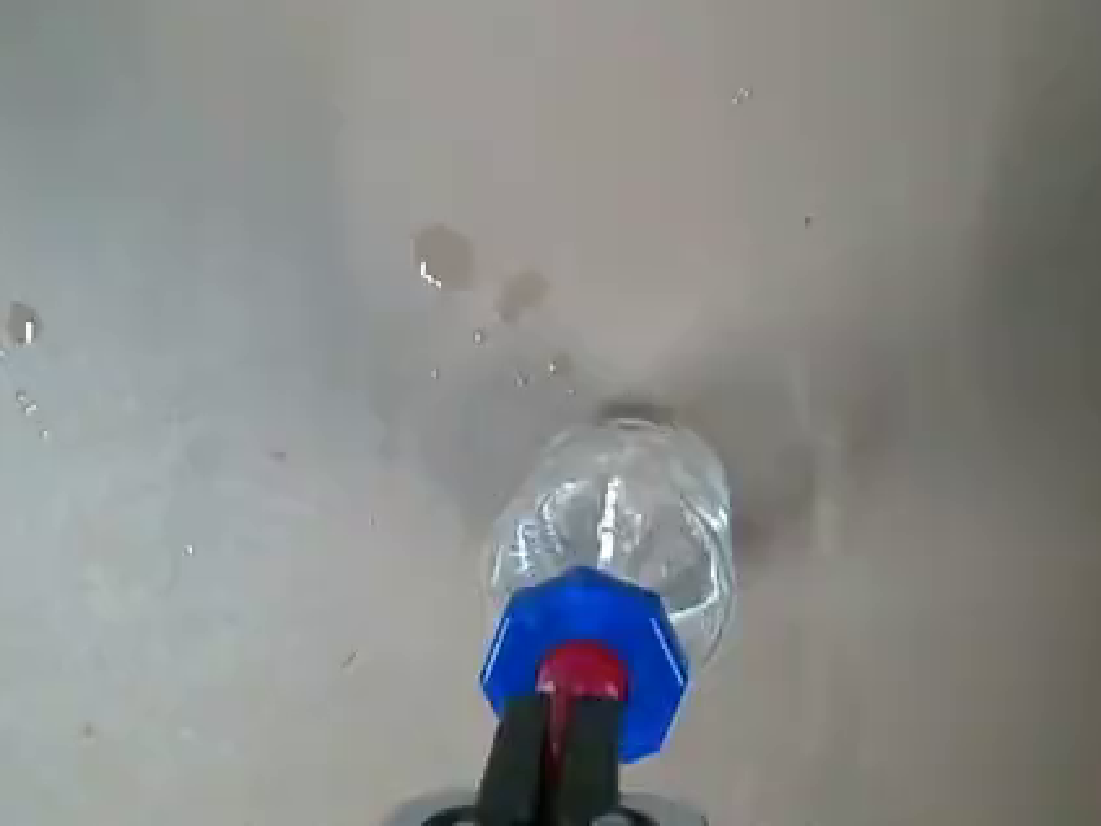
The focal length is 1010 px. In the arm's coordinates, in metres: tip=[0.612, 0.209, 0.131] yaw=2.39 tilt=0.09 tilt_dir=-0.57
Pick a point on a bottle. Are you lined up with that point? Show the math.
Bottle: at (624, 520)
Spot straight below the gripper: (632, 531)
Offset right in the picture: about 0.002 m
Offset up in the picture: about 0.018 m
Picture right, in the arm's axes = (cos(yaw), sin(yaw)) = (cos(2.39), sin(2.39)) = (-0.731, 0.683)
Picture up, in the arm's axes = (-sin(yaw), cos(yaw)) = (-0.683, -0.731)
Move = offset right * picture right + offset up * picture up = 0.002 * (-0.731, 0.683) + 0.018 * (-0.683, -0.731) = (-0.014, -0.012) m
New position = tip + move = (0.612, 0.209) + (-0.014, -0.012) = (0.598, 0.197) m
Distance to move = sqrt((-0.014)^2 + (-0.012)^2) = 0.018 m
Lined up (within 0.02 m)? 0.018 < 0.02, so yes
